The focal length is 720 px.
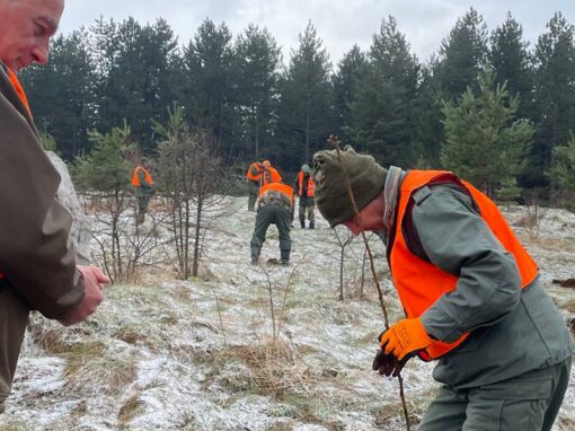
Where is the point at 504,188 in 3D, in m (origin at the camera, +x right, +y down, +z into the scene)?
(6.72, -0.81, 22.08)

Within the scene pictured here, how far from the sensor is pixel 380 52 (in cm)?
3546

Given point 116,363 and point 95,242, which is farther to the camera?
point 95,242

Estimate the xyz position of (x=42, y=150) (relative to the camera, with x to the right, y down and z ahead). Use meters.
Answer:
(-0.53, -0.14, 1.65)

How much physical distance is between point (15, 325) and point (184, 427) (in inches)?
121

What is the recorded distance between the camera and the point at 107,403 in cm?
493

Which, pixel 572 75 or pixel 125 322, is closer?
pixel 125 322

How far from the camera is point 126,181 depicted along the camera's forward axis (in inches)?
685

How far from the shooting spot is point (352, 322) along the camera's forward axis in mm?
8089

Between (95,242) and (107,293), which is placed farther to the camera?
(95,242)

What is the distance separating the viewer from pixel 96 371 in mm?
5245

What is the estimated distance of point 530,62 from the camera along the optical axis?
3555 centimetres

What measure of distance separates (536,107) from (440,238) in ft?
111

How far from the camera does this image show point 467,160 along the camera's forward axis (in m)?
22.1

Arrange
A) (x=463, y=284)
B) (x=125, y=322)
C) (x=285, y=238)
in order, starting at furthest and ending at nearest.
(x=285, y=238), (x=125, y=322), (x=463, y=284)

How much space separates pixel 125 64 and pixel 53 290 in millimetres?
42780

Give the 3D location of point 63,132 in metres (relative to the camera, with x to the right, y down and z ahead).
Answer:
(-12.25, -4.44, 41.56)

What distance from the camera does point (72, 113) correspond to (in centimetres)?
4150

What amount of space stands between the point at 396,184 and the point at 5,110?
1439mm

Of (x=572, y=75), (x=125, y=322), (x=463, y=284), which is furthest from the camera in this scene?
(x=572, y=75)

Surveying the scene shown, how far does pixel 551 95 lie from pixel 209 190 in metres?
28.5

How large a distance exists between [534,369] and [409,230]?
0.65 m

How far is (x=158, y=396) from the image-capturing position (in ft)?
16.3
